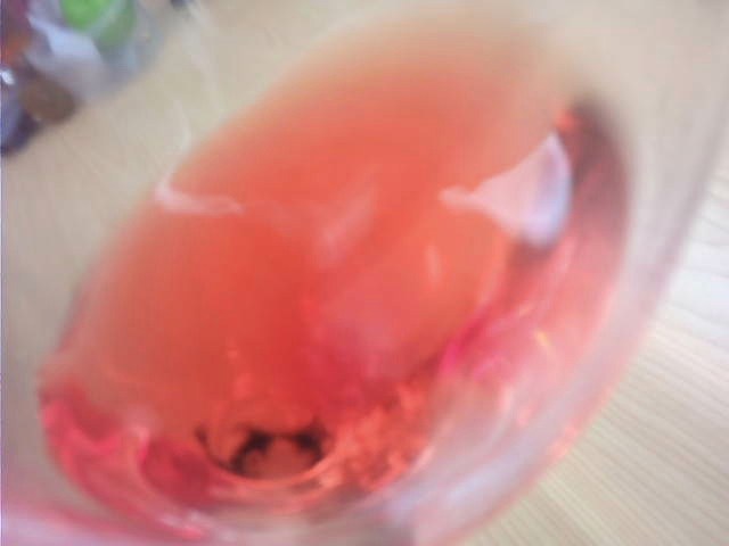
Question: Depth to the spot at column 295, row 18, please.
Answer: About 55.5 cm.

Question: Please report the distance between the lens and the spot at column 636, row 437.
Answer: It's about 21.1 cm away.

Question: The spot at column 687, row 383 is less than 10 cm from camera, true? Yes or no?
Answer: no

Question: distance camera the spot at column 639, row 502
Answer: It's 20.0 cm away.

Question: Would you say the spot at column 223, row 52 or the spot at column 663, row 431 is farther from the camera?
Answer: the spot at column 223, row 52

